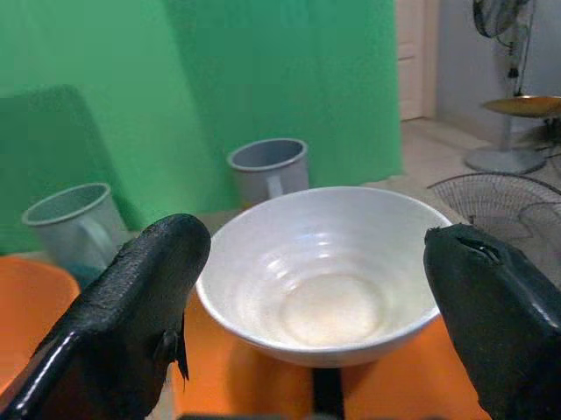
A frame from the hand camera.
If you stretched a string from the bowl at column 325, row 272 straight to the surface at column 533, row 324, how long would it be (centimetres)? Around 21.7 cm.
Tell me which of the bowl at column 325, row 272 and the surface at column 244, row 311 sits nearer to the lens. The surface at column 244, row 311.
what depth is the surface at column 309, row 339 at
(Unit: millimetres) Around 224 mm.
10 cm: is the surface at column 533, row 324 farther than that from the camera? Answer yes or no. No.
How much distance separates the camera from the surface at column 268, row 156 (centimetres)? Around 40.1 cm.
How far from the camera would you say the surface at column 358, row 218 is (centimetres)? Around 27.2 cm.
